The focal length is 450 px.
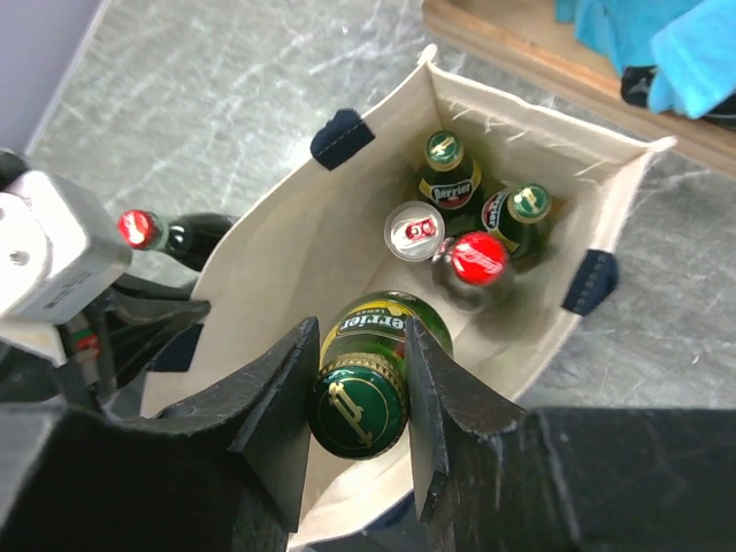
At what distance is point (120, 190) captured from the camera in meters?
0.59

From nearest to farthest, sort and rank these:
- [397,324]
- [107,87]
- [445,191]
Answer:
[397,324]
[445,191]
[107,87]

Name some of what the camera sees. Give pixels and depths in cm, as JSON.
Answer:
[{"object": "silver can", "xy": [414, 230], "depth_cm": 38.5}, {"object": "red cap", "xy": [474, 262], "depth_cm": 22.8}]

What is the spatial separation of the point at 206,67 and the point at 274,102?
10.9 cm

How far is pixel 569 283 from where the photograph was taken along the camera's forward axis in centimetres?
25.2

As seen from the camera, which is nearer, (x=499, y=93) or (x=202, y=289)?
(x=499, y=93)

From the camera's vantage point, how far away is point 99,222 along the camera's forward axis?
0.16m

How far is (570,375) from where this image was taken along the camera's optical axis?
48.2 cm

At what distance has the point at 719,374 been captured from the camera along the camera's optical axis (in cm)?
45.6

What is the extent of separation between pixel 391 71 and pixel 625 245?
1.077 feet

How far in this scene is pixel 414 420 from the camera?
0.03 metres

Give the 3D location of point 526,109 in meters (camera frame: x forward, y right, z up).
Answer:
(0.259, 0.086, 0.094)

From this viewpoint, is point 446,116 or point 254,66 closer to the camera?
point 446,116

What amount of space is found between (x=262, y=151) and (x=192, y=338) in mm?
317

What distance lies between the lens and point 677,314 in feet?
1.53

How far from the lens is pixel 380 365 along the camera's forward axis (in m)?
0.10

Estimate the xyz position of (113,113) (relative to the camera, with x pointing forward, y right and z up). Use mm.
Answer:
(600, -354, 215)

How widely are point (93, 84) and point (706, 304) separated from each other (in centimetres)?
79.5
